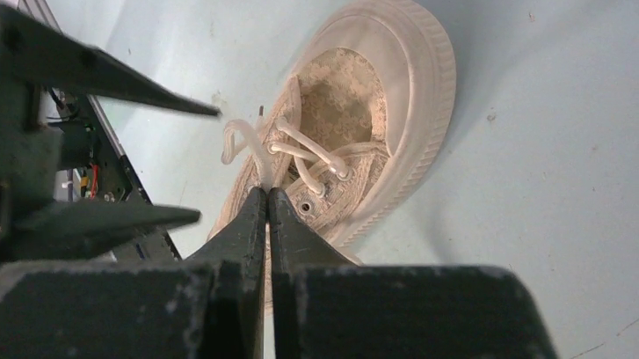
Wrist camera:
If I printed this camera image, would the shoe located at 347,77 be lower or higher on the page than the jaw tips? In the camera image, the shoe located at 347,77 appears higher than the jaw tips.
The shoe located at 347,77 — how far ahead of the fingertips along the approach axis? 8.5 centimetres along the approach axis.
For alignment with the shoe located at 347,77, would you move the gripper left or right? Right!
